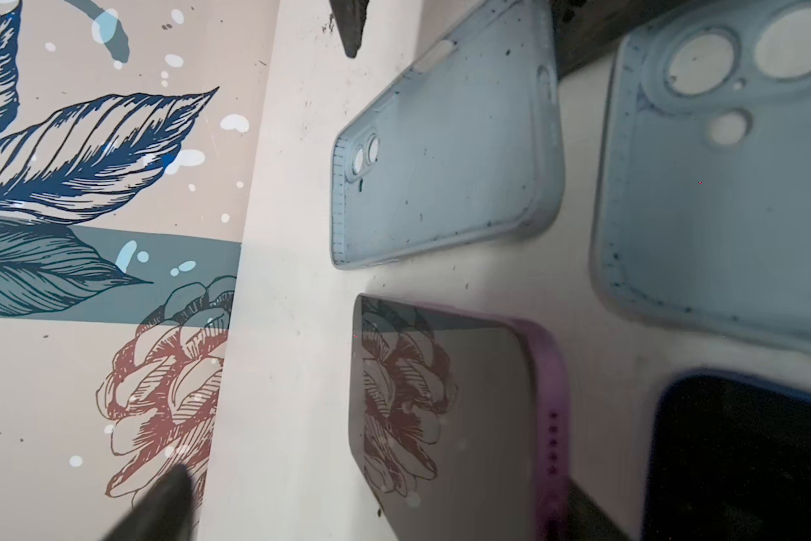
- Suppose a robot must pull the wallpaper at (12, 22), not push it, so it lines up with the image centre. Which side of the wallpaper at (12, 22) should the gripper hold, right or left?
- right
- For the wallpaper at (12, 22) to switch to the other side of the gripper, must it move left or right in the camera's view?
- right
